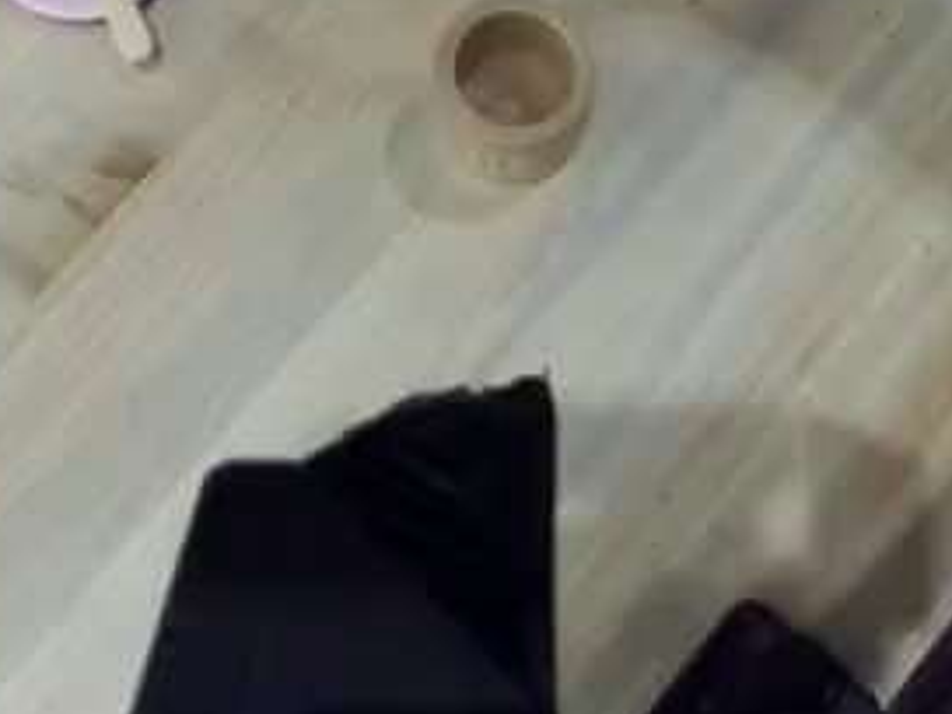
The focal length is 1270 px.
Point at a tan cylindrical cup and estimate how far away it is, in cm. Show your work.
Position in the image: (509, 61)
Edges: (442, 89), (586, 89)
Size in the image = 586 - 442 = 144 px
Actual size ≈ 5.3 cm
Depth = focal length × actual size / size in the image = 1270 × 5.3 / 144 = 46.7 cm
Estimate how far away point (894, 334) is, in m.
0.514
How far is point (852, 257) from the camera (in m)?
0.517
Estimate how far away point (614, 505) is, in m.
0.498
